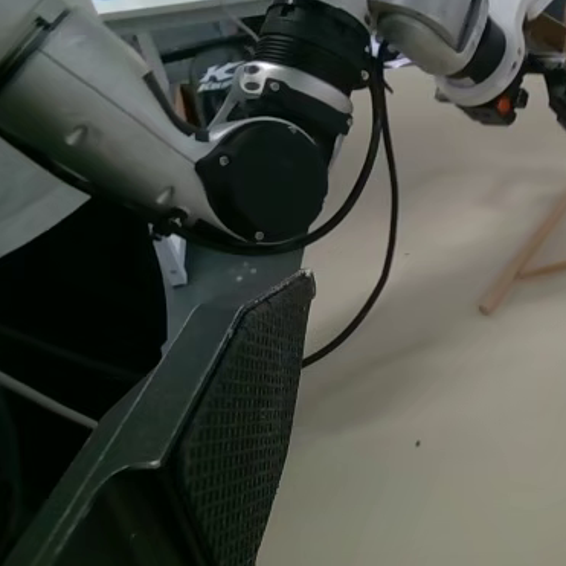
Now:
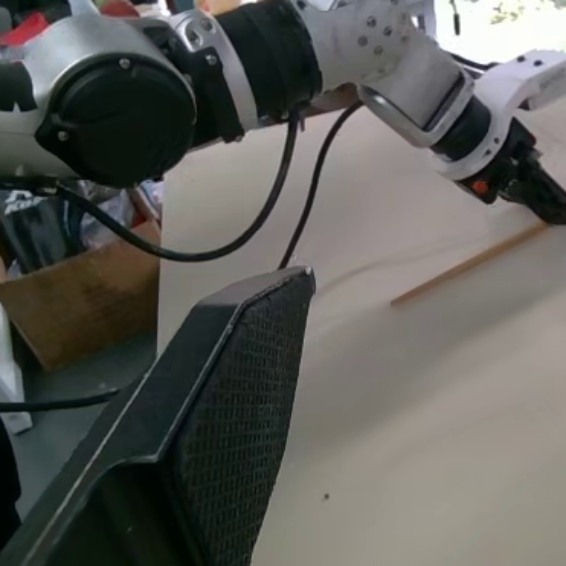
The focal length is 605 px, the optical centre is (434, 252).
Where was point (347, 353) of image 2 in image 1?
[466, 311]
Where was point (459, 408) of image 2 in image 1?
[562, 397]
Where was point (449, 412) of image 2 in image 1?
[550, 398]
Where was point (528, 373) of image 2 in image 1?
out of view
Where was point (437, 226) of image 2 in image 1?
out of view
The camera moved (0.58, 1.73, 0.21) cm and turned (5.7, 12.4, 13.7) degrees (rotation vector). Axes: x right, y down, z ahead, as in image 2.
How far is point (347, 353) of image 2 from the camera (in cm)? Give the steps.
Same point in image 1: (466, 311)
Lens distortion: small
Corrected for the turn = (466, 311) rotated by (-5.7, -12.4, -13.7) degrees = (356, 379)
Shift in y = 379 - 353 = 26 px
Pixels from centre = 379 - 252 = 127 px
Depth = (focal length × move down - pixels from centre × move ahead) / shift = (605 × 1.73 - 127 × 0.21) / 26 = (1046.65 - 26.67) / 26 = 1019.98 / 26 = 39.2 cm
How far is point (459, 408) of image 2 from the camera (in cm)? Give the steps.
Same point in image 1: (562, 397)
Lens distortion: small
Corrected for the turn = (562, 397) rotated by (-5.7, -12.4, -13.7) degrees = (470, 438)
Shift in y = 438 - 408 = 30 px
Pixels from centre = 438 - 252 = 186 px
Depth = (focal length × move down - pixels from centre × move ahead) / shift = (605 × 1.73 - 186 × 0.21) / 30 = (1046.65 - 39.06) / 30 = 1007.59 / 30 = 33.6 cm
